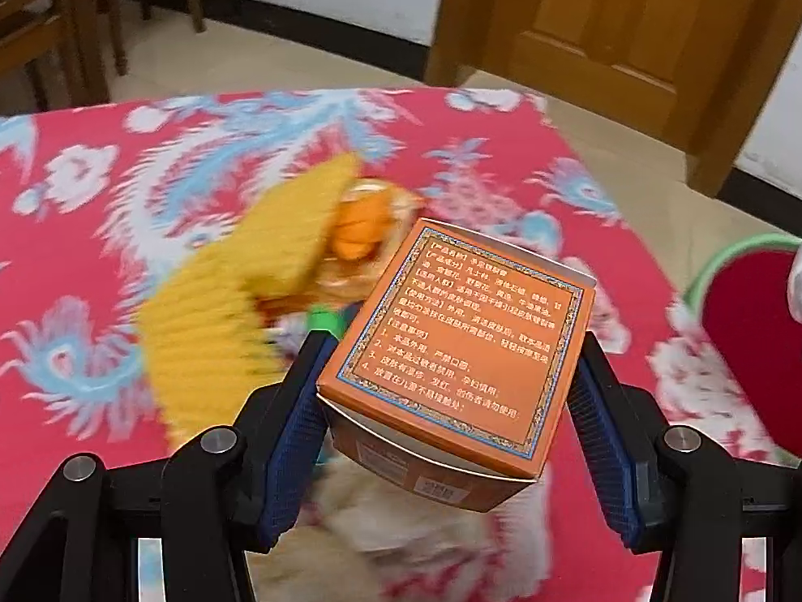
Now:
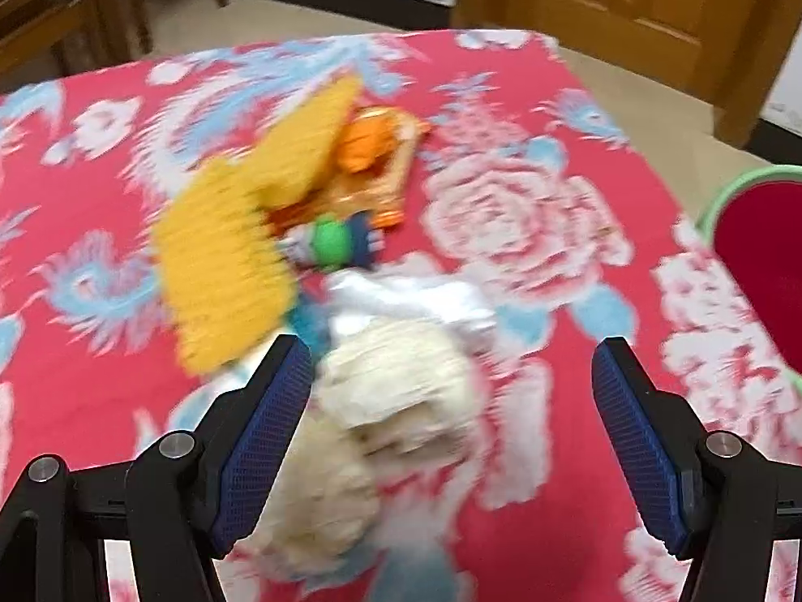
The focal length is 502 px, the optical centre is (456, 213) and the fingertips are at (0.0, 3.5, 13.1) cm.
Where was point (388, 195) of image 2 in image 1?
[382, 279]
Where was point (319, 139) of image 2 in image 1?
[316, 225]
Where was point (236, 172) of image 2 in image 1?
[228, 259]
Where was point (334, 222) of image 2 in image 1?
[328, 312]
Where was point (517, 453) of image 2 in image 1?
[520, 551]
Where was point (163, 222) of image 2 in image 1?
[145, 300]
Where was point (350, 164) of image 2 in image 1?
[346, 249]
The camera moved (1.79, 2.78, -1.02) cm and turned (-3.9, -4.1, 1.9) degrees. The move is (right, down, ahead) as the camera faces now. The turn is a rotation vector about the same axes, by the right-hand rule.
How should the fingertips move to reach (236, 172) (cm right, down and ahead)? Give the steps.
Same point in image 1: (228, 259)
Lens distortion: too large to triangulate
Estimated depth ≈ 20.2 cm
Right of the camera ≈ -9.5 cm
Down from the camera ≈ -1.8 cm
Offset = (right, down, depth) - fingertips = (-9.5, -1.8, 20.2) - (0.0, 3.5, 13.1) = (-9.5, -5.3, 7.1) cm
Is that point where the fingertips would close? no
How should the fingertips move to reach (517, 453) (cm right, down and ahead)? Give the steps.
Same point in image 1: (520, 551)
Lens distortion: too large to triangulate
Estimated depth ≈ 19.0 cm
Right of the camera ≈ 2.5 cm
Down from the camera ≈ 9.9 cm
Offset = (right, down, depth) - fingertips = (2.5, 9.9, 19.0) - (0.0, 3.5, 13.1) = (2.5, 6.4, 5.9) cm
Is that point where the fingertips would close? no
